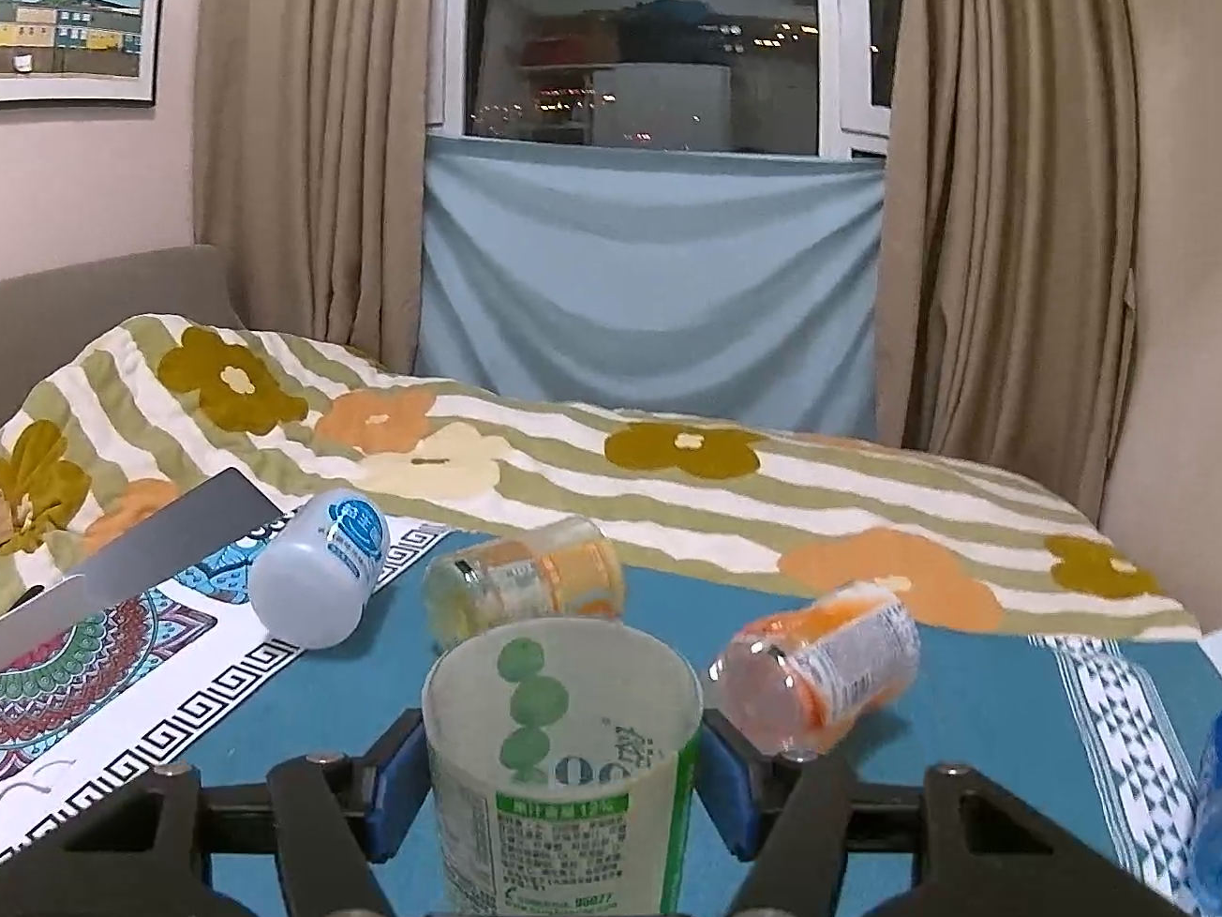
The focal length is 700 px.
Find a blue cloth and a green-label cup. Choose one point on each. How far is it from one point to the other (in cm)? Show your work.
Blue cloth: pixel (613, 277), depth: about 153.7 cm
Green-label cup: pixel (560, 726), depth: about 12.4 cm
Offset across the image: about 69.8 cm
Depth offset = 153.7 - 12.4 = 141.3 cm
Distance = sqrt(offset across the image^2 + depth offset^2) = sqrt(69.8^2 + 141.3^2) = 157.6 cm
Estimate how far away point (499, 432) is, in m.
1.187
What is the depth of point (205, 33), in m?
1.269
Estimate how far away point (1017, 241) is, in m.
1.099
